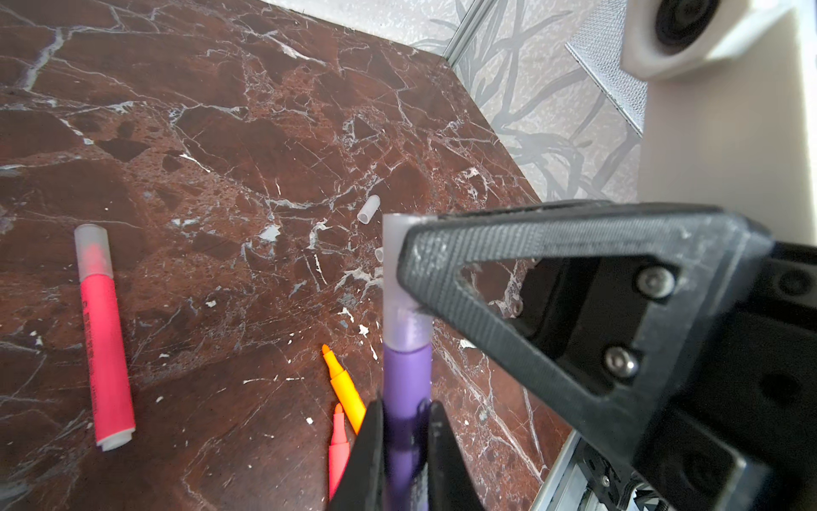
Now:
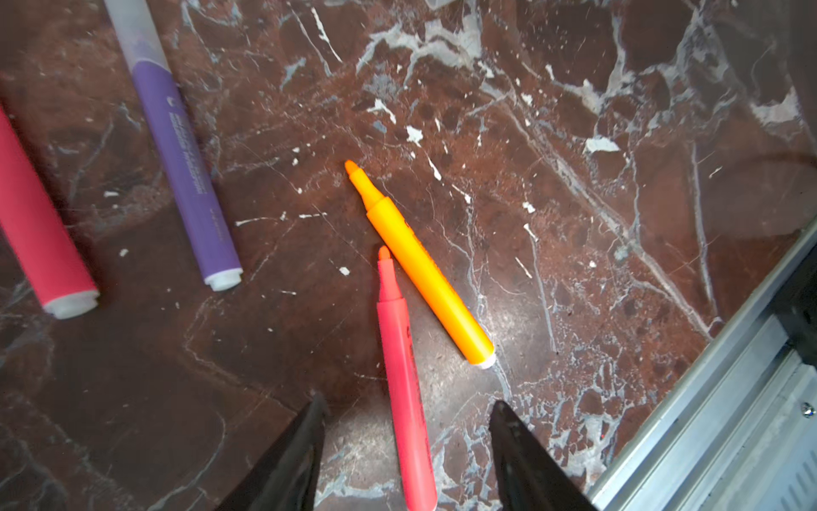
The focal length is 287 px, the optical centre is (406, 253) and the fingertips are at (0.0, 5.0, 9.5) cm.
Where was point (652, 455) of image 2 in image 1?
out of view
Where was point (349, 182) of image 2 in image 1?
[322, 359]
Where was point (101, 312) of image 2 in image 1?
[128, 446]
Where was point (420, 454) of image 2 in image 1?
out of view
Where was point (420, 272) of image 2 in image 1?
[360, 423]
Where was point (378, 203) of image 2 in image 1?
[340, 374]
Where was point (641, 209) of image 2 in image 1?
[493, 386]
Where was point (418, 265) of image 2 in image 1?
[359, 418]
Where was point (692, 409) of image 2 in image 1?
out of view
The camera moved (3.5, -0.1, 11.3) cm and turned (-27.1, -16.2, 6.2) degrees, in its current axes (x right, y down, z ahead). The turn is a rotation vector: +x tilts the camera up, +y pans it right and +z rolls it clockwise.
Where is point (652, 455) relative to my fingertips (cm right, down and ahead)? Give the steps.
In image 1: out of view, so can't triangulate
Estimated depth ≈ 17.9 cm
Right of the camera ≈ 15.4 cm
Down from the camera ≈ 11.8 cm
Offset = (right, down, depth) - fingertips = (15.4, 11.8, 17.9) - (0.0, 5.0, 9.5) = (15.4, 6.8, 8.4) cm
Between the fingers? no
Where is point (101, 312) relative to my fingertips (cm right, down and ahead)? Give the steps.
In image 1: (128, 446)
Lens distortion: small
Without the rotation = (128, 446) rotated by (27.1, 16.2, -6.2) degrees = (292, 287)
Disparity in x = 292 - 101 = 191 px
Pixels from centre = 292 - 406 = -114 px
Depth = (focal length * move right - pixels from centre * move ahead) / disparity = (287 * 3.5 - (-114) * 11.3) / 191 = (1004.5 - (-1288.2)) / 191 = 2292.7 / 191 = 12.0 cm
Right of the camera ≈ -12.9 cm
Down from the camera ≈ 2.3 cm
Offset = (right, down, depth) - fingertips = (-12.9, 2.3, 12.0) - (0.0, 5.0, 9.5) = (-12.9, -2.7, 2.5) cm
Between the fingers? no
